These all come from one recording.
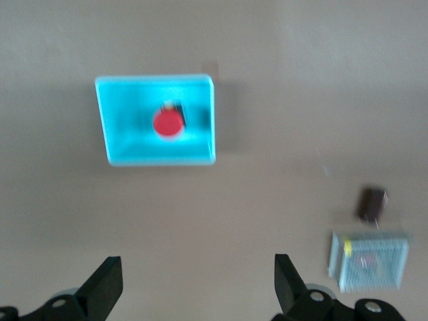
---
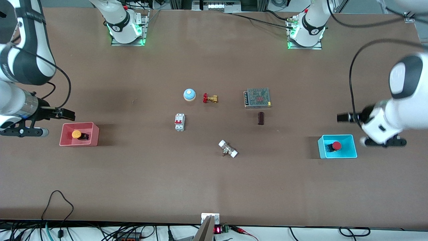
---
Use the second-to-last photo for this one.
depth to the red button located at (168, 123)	32.1 centimeters
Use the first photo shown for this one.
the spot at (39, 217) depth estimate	45.4 centimeters
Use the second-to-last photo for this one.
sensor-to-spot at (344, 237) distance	45.8 centimeters
